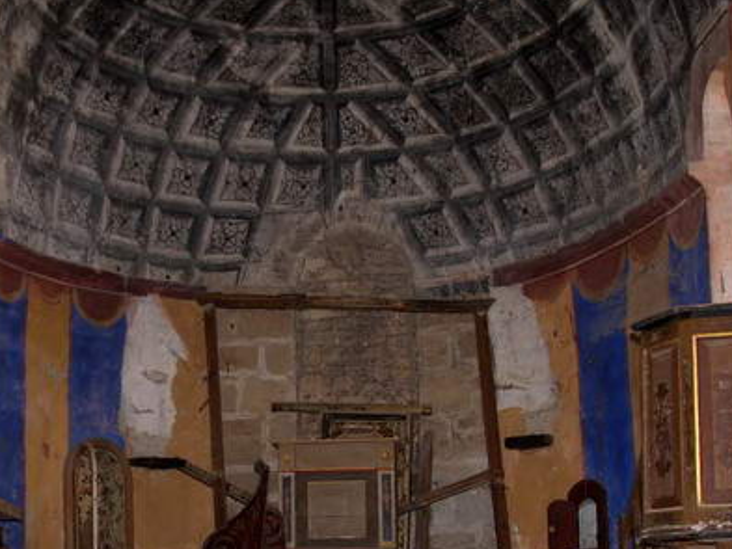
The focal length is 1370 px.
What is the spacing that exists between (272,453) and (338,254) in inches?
86.5

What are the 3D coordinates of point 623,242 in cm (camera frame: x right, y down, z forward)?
(231, -28, 1266)

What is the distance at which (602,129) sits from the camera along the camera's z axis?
42.1 ft

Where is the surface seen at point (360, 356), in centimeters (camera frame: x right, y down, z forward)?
(-6, 85, 1428)

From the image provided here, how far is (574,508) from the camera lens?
12952 mm

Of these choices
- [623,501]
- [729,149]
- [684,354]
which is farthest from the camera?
[623,501]

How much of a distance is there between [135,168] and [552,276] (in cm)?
426

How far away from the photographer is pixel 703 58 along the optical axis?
1054 centimetres

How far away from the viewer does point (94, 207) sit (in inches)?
526

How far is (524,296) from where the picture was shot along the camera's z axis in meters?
14.0

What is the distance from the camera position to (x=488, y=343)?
13.6 m

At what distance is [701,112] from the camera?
10.6 meters

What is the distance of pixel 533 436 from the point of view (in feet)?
43.5

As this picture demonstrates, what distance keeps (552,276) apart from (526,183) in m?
0.97

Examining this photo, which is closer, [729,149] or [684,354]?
[684,354]

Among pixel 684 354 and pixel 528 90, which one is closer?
pixel 684 354

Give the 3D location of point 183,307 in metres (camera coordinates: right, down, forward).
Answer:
(-1.87, 0.34, 13.97)

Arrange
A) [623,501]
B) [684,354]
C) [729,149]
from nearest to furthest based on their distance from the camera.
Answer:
[684,354] → [729,149] → [623,501]

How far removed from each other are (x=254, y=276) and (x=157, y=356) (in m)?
1.39

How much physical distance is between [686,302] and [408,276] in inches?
143

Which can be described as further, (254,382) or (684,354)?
(254,382)

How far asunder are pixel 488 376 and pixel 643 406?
15.3 ft

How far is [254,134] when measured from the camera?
46.4ft
